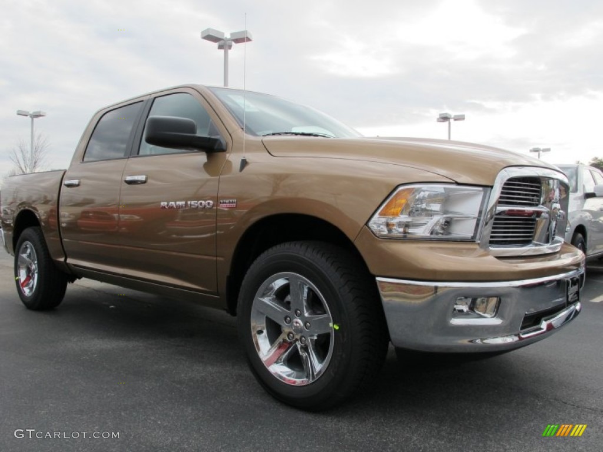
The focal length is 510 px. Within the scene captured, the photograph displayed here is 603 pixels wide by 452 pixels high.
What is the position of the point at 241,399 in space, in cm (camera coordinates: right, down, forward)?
(-32, 93, 272)

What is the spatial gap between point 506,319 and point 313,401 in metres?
0.97

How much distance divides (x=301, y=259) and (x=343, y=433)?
821mm

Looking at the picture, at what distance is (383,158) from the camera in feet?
7.97

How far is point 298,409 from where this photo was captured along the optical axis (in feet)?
8.40

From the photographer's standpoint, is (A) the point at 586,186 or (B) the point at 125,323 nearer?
(B) the point at 125,323

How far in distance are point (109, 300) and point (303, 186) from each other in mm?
3829

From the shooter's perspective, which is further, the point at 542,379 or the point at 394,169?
the point at 542,379

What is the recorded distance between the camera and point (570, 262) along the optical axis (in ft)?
8.55

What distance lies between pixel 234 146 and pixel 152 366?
59.0 inches

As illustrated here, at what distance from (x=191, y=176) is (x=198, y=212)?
0.26 metres

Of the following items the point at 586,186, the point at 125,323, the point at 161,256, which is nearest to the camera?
the point at 161,256

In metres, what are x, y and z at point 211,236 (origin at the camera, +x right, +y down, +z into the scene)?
(-0.53, 0.06, 3.00)

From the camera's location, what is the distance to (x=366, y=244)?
7.45ft

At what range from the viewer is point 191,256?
3.14 meters

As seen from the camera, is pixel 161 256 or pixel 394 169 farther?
pixel 161 256

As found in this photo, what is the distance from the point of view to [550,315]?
242cm

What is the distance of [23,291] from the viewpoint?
502 cm

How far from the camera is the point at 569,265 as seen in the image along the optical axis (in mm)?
2572

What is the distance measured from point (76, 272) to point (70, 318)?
1.71 ft

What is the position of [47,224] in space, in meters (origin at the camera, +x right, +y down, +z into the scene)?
(-2.30, -0.01, 4.61)

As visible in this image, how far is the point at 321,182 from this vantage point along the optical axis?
8.13 ft

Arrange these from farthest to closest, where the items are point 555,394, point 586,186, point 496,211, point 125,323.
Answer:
1. point 586,186
2. point 125,323
3. point 555,394
4. point 496,211
